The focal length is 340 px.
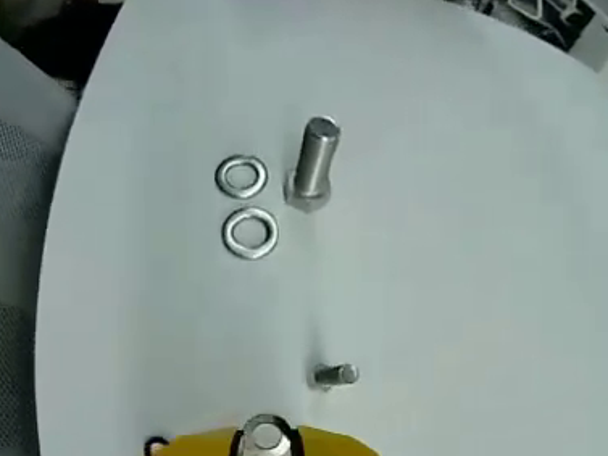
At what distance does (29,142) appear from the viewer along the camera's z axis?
216 mm

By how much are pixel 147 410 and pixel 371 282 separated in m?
0.16

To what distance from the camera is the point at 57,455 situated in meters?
0.14

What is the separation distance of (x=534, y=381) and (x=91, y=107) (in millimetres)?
451

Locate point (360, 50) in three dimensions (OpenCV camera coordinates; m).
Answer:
(0.068, -0.197, 0.339)

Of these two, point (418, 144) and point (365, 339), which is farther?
point (418, 144)

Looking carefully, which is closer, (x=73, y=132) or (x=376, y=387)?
(x=376, y=387)

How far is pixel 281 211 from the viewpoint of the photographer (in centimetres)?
23.4

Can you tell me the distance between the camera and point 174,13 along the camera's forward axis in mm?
343

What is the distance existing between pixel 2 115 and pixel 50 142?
2.33 inches

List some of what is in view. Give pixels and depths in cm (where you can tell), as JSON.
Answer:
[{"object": "thin threaded steel stud", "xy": [333, 374]}, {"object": "small flat silver metal washer", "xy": [265, 435], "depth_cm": 12.2}, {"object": "smooth white table", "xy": [486, 218], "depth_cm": 26.4}]

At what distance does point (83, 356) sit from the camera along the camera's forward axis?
169 mm

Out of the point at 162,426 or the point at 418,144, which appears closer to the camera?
the point at 162,426

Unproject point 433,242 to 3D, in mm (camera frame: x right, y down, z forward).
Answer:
(97, 8, 243)

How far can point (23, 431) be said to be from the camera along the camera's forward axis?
151mm

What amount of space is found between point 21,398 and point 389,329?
273 millimetres

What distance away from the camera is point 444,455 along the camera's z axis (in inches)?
6.97

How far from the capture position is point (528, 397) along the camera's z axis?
203 millimetres
